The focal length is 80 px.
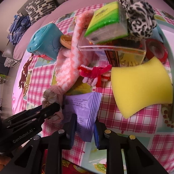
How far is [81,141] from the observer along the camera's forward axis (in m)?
0.131

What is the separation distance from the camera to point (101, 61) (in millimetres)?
159

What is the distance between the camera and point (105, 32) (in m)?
0.070

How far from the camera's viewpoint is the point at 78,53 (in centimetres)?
13.3

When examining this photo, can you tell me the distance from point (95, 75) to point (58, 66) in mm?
104

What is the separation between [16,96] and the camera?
11.39 inches

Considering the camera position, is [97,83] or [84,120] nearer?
[84,120]

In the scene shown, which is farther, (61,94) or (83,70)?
(61,94)

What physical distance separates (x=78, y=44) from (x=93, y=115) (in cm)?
10.5

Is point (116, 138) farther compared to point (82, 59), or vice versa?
point (82, 59)

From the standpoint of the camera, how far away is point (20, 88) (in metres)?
0.285

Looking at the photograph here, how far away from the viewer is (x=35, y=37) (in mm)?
142

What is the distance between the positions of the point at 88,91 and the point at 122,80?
69 millimetres

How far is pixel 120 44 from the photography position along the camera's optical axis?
88 mm

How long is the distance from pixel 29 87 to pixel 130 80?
30.8cm

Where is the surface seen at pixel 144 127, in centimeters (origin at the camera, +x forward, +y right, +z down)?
(9.9, 9.5, 6.2)

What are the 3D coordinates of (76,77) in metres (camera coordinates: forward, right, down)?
(0.150, -0.020, -0.018)
